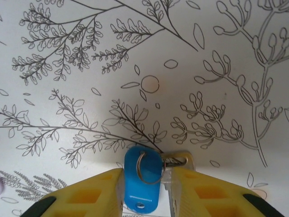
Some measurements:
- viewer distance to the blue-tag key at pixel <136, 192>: 10.0 cm.
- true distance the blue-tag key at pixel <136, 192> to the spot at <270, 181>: 7.9 cm.
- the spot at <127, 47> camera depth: 8.2 cm.
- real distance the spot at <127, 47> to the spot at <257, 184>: 10.7 cm.
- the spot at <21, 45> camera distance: 8.4 cm.
